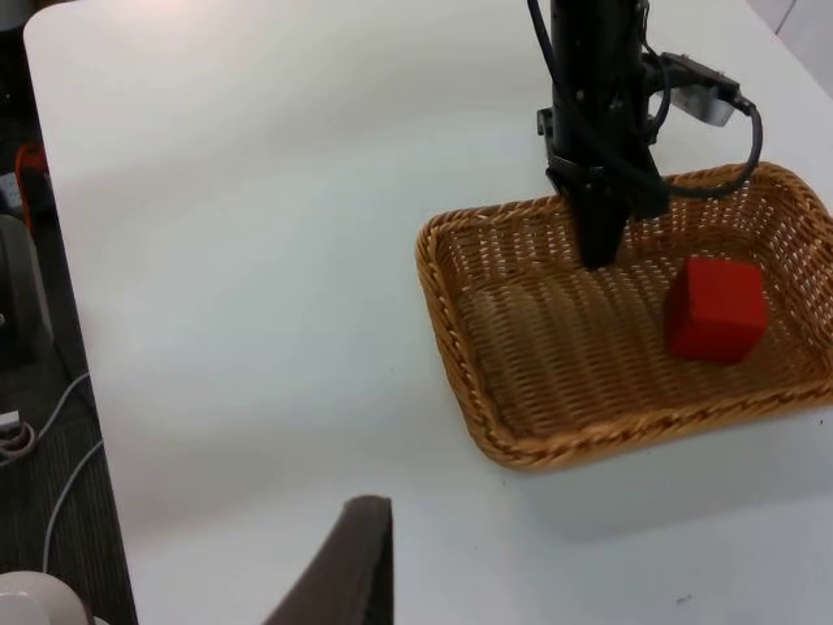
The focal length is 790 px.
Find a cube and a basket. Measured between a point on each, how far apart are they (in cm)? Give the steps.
Cube: at (713, 309), depth ≈ 53.0 cm
Basket: at (449, 326), depth ≈ 51.2 cm
Gap in the image plane ≈ 17.6 cm
Depth gap = 53.0 − 51.2 = 1.8 cm
Straight-line distance = √(gap in the image plane² + depth gap²) = √(17.6² + 1.8²) = 17.7 cm
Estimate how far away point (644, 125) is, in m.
0.465
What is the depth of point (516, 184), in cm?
66.0
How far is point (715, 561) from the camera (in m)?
0.508
